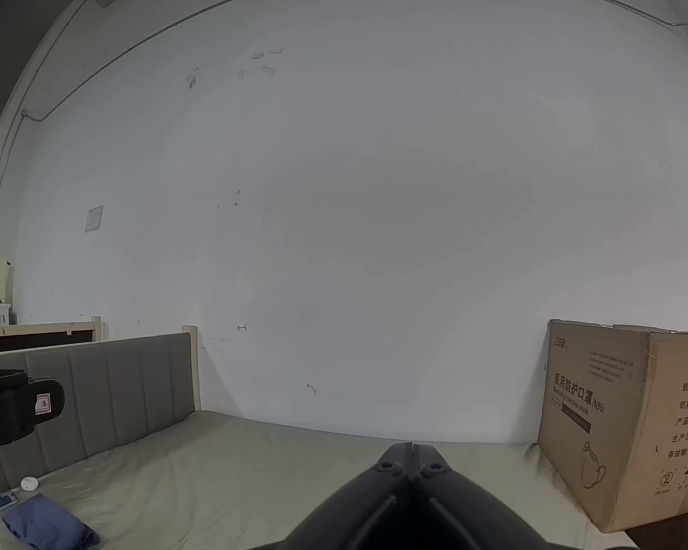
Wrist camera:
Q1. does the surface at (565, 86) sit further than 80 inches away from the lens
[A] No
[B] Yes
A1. [A] No

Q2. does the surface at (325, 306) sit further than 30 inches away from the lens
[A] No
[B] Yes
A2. [B] Yes

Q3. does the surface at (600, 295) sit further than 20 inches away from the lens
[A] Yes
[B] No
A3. [A] Yes

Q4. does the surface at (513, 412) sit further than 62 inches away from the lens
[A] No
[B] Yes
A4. [A] No

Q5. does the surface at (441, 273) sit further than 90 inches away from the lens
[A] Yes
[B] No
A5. [B] No

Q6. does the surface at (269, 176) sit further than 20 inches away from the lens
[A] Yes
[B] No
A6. [A] Yes

